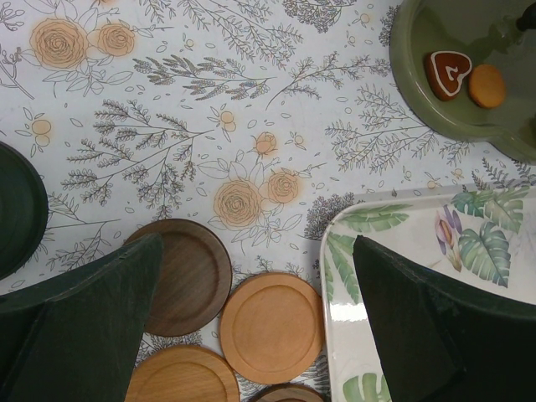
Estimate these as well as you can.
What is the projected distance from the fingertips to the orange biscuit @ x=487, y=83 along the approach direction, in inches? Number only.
8
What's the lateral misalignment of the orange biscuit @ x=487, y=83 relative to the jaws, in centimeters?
right: 22
